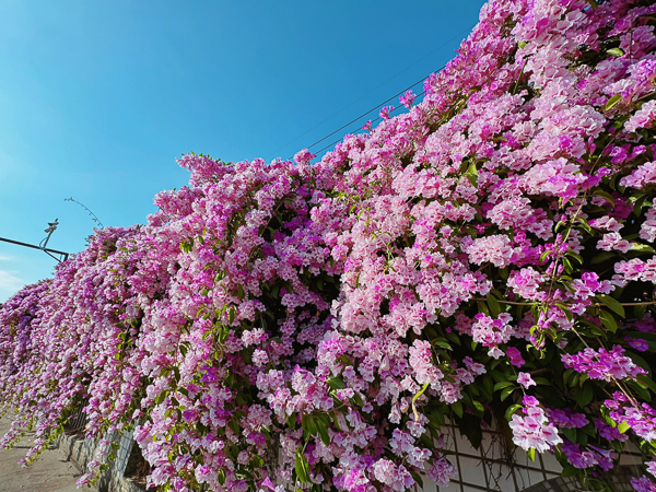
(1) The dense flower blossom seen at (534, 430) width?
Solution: About 15.0cm.
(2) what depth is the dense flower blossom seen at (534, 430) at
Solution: Somewhere near 106.1cm.
